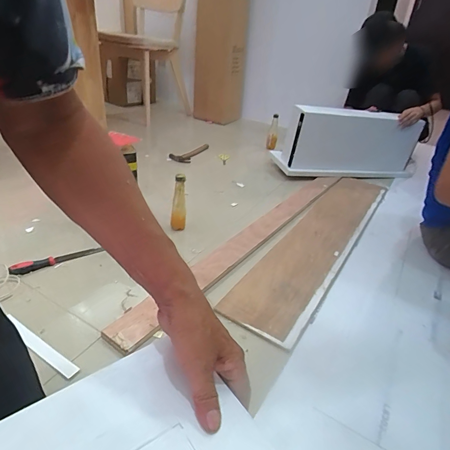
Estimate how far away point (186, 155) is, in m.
1.696
